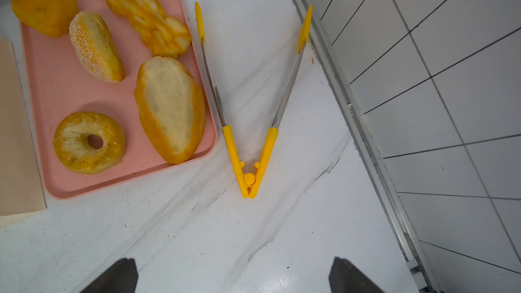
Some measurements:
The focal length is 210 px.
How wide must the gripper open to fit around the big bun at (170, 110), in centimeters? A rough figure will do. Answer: about 9 centimeters
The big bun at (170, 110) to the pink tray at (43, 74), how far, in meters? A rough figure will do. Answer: about 0.25 meters
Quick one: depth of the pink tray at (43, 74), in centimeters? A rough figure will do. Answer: about 34 centimeters
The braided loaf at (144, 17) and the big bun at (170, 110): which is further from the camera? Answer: the braided loaf
